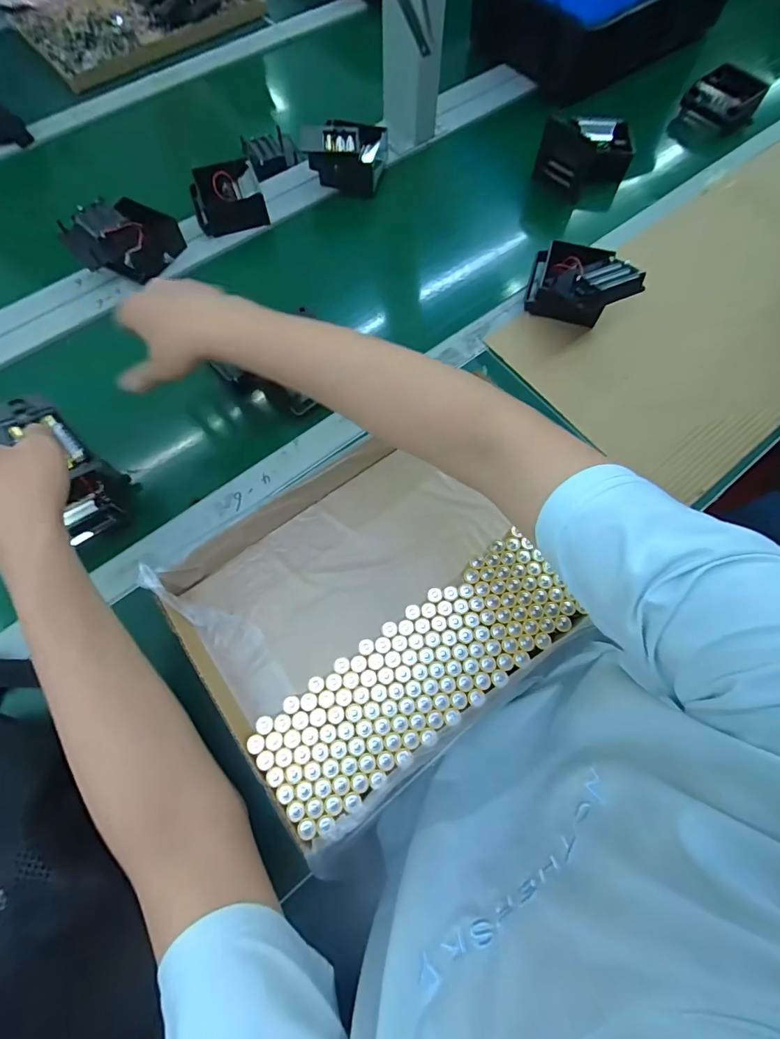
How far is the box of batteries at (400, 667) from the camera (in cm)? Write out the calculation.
Edges: (228, 730), (535, 546)
Physical size ≈ 32.5 cm
Apparent size = √((535 - 228)² + (730 - 546)²) = 358 px
Focal length ≈ 440 px
Distance = focal length × physical size / apparent size = 440 × 32.5 / 358 = 39.9 cm
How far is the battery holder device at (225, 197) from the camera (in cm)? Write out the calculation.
Edges: (220, 162), (236, 233)
Physical size ≈ 10.0 cm
Apparent size = √((236 - 220)² + (233 - 162)²) = 73 px
Distance = focal length × physical size / apparent size = 440 × 10.0 / 73 = 60.3 cm
